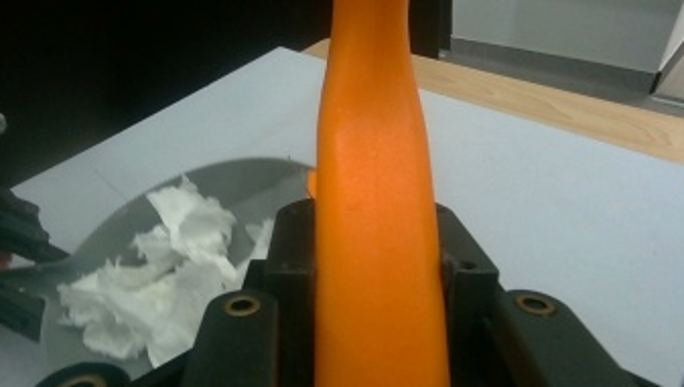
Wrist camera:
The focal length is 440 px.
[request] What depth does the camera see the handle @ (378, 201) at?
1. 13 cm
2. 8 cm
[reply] 2
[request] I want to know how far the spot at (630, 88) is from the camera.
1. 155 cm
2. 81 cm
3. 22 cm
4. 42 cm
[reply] 1
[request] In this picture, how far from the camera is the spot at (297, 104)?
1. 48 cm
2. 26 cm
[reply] 1
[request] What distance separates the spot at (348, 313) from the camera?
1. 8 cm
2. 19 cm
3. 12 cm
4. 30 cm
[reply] 1
